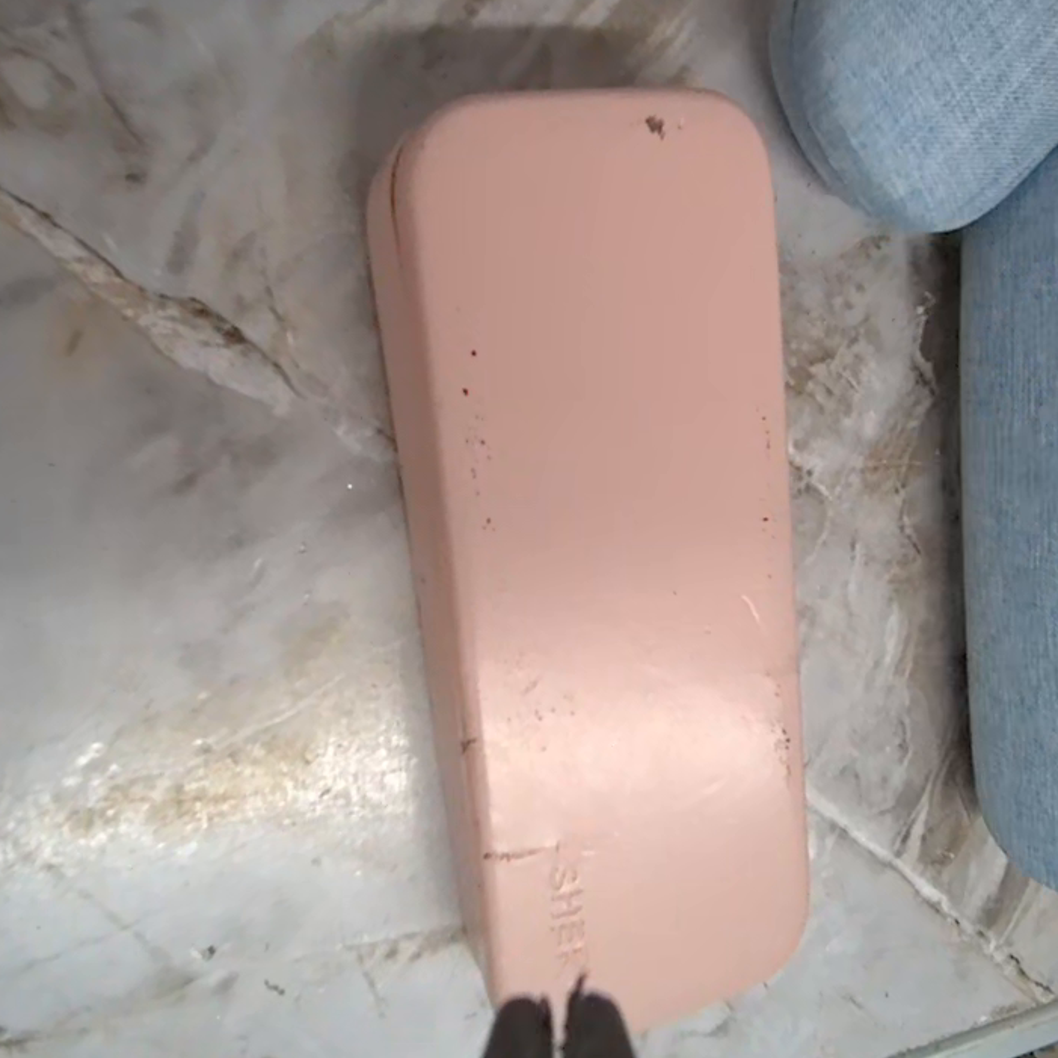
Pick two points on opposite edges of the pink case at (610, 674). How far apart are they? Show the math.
Physical size ≈ 15.8 cm
Edges: (560, 94), (641, 1029)
Apparent size = √((641 − 560)² + (1029 − 94)²) = 939 px
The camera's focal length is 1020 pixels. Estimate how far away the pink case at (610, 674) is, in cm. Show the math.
Distance from the camera = focal length × physical size ÷ apparent size = 1020 × 15.8 ÷ 939 = 17.2 cm
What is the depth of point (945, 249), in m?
0.23
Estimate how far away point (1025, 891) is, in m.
0.27
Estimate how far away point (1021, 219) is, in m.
0.21
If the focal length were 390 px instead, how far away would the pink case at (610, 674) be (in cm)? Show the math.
Distance from the camera = focal length × physical size ÷ apparent size = 390 × 15.8 ÷ 939 = 6.6 cm
